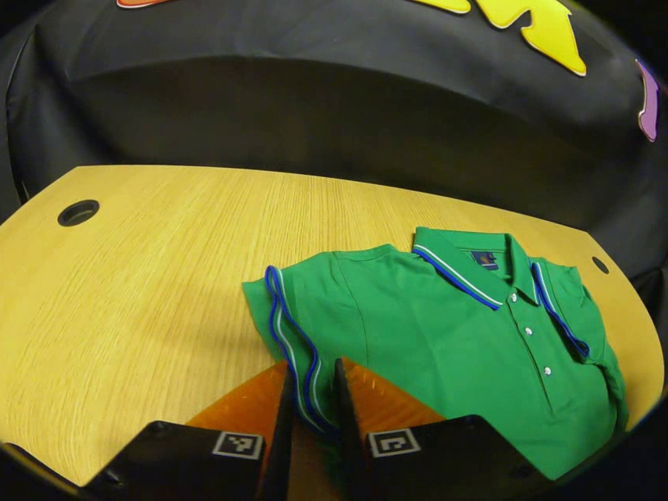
Distance of point (322, 269) from the lens? No need to be exact.
=> 17 cm
If I'm looking through this camera, how far away is point (422, 271)? No need to be exact.
=> 19 cm
does point (211, 155) sit further than 50 cm away from the lens
=> nope
Which is nearer in depth, point (486, 143) or point (136, 113)?
=> point (136, 113)
Can you tell how far point (412, 147) is from the camera? No need to be exact.
=> 25 cm
What's the distance from my viewpoint to point (271, 115)? No need to be exact.
=> 21 cm
Estimate the real-world distance between point (422, 271) and point (136, 113). No need to be exact.
=> 36 cm
From point (271, 115), how far is point (322, 269)? No need to be exact.
=> 18 cm
